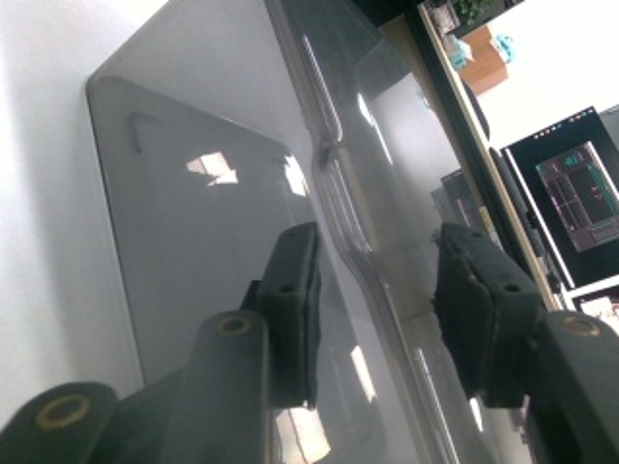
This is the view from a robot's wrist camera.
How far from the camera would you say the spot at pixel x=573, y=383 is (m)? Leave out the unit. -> 0.053
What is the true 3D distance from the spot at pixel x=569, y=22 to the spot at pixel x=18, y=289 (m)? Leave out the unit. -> 4.546
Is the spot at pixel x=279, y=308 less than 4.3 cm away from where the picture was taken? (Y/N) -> N
